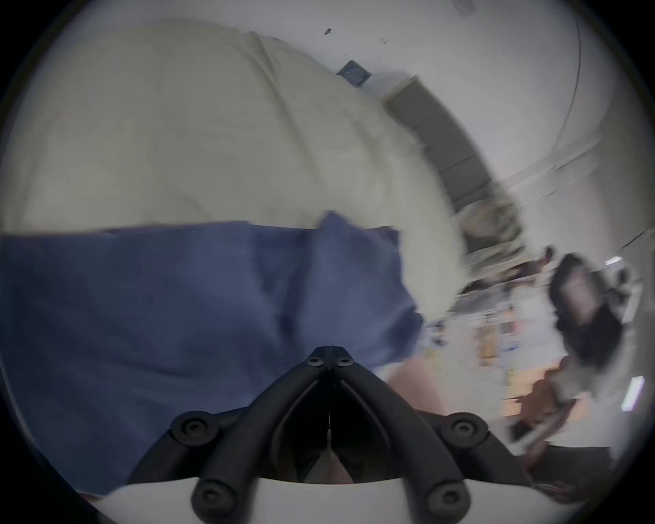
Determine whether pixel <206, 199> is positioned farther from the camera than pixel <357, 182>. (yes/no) No
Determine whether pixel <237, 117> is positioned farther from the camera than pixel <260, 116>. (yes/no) No
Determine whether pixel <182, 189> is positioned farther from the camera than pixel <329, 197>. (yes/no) No
